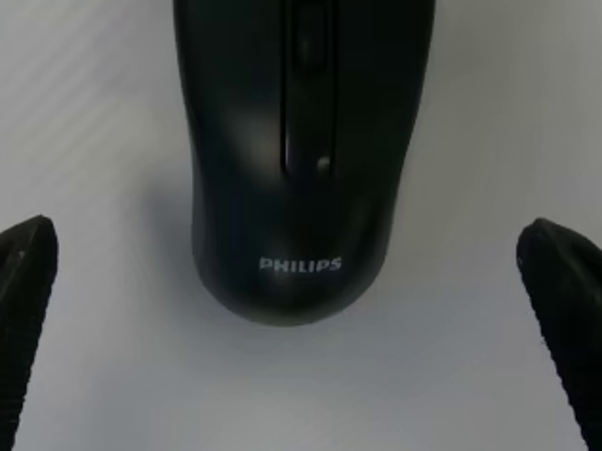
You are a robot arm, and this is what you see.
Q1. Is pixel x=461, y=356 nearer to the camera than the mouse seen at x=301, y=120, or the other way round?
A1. The mouse seen at x=301, y=120.

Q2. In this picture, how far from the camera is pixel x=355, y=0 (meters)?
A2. ~0.133 m.

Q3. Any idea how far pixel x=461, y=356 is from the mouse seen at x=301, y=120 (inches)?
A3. ~4.6 in.

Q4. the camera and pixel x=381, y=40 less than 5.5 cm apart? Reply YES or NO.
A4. NO.

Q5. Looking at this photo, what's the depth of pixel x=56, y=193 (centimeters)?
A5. ~17.4 cm.

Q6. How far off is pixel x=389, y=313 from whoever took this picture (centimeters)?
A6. ~20.4 cm.

